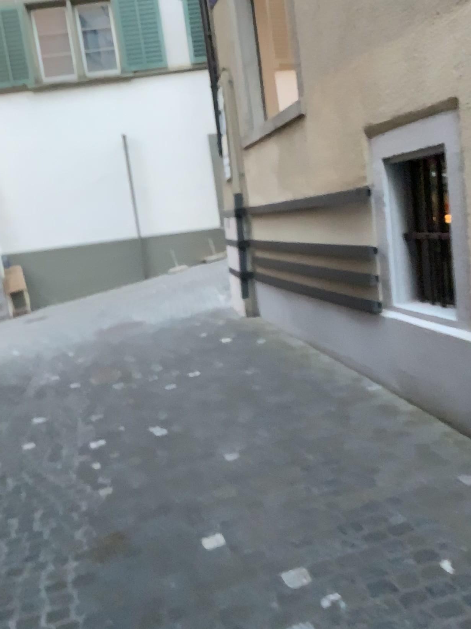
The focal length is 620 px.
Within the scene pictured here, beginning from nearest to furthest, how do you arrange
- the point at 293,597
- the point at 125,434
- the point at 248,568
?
the point at 293,597 < the point at 248,568 < the point at 125,434

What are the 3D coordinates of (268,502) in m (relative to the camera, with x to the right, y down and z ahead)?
(0.15, 0.88, 2.86)

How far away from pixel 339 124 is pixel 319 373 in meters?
1.80

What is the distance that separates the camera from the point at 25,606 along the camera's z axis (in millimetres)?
2400

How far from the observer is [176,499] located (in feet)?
10.0

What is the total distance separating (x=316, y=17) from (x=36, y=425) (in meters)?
3.56

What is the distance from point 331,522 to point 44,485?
1775 millimetres

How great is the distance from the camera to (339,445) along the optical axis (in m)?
3.34

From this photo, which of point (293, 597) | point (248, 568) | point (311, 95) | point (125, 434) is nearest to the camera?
point (293, 597)

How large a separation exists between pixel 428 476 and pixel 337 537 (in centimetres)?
60

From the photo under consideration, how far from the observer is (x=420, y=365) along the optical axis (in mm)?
3585

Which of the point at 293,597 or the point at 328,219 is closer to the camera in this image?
the point at 293,597

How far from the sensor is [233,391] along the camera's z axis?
461cm

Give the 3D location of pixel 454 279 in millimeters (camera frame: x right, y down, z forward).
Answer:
(1168, -188, 3257)

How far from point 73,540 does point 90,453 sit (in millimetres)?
1065

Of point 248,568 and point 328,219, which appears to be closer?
point 248,568

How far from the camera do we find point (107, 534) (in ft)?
9.32

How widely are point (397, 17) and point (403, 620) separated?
286cm

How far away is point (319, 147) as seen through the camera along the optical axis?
15.0 feet

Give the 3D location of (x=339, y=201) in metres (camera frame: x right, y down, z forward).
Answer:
(0.76, -0.82, 4.47)

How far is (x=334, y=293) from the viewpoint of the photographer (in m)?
4.79

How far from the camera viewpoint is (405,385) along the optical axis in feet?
12.4
